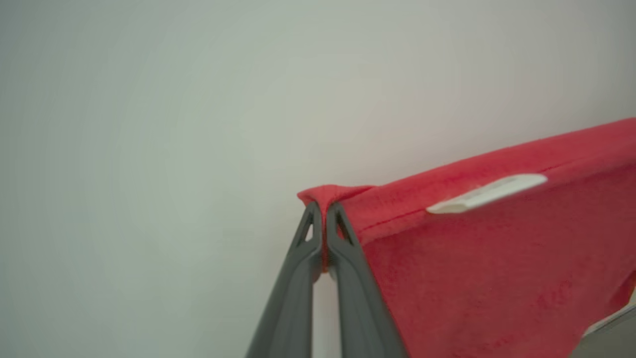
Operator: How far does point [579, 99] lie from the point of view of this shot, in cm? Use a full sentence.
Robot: In camera coordinates, point [579, 99] has a depth of 20.3 centimeters.
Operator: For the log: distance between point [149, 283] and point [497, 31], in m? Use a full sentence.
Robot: The Euclidean distance from point [149, 283] to point [497, 31] measures 0.349 meters.
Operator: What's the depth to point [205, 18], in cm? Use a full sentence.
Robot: Along the camera's viewing axis, point [205, 18] is 16.2 centimeters out.
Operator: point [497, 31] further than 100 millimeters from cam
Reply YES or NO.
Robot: YES
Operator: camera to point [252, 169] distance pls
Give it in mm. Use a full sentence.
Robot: Point [252, 169] has a depth from the camera of 188 millimeters.
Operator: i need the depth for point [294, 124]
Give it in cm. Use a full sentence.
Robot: Point [294, 124] is at a depth of 18.0 centimeters.
